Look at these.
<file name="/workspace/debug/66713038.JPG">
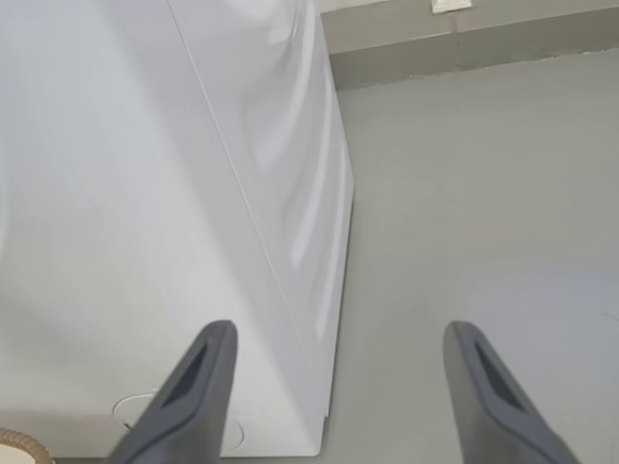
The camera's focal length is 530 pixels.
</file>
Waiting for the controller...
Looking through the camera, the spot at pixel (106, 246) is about 28.3 cm away.
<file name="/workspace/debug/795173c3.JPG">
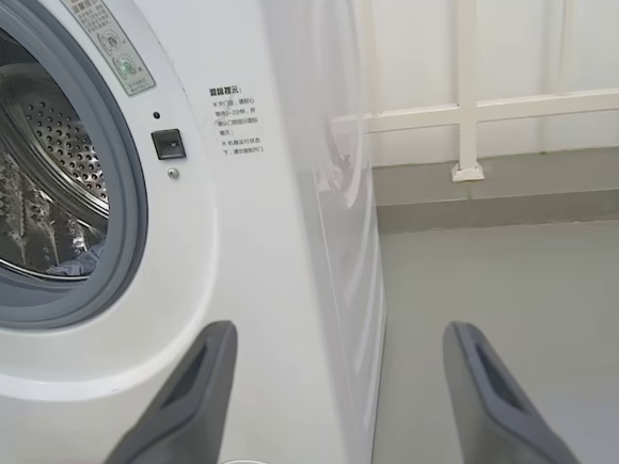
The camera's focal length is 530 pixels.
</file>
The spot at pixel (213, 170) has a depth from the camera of 37.2 cm.
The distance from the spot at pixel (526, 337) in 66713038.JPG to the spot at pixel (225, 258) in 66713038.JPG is 32.9 cm.
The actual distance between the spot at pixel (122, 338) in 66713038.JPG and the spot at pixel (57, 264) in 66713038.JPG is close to 7.1 cm.
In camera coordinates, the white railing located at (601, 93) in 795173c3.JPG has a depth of 105.0 cm.
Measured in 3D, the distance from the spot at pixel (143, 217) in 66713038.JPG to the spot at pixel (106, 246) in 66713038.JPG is 3.6 cm.
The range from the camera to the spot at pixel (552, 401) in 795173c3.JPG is 66.3 cm.
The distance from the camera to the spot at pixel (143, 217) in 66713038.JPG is 26.5 cm.
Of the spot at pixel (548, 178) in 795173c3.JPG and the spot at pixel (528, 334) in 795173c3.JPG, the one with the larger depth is the spot at pixel (548, 178) in 795173c3.JPG.
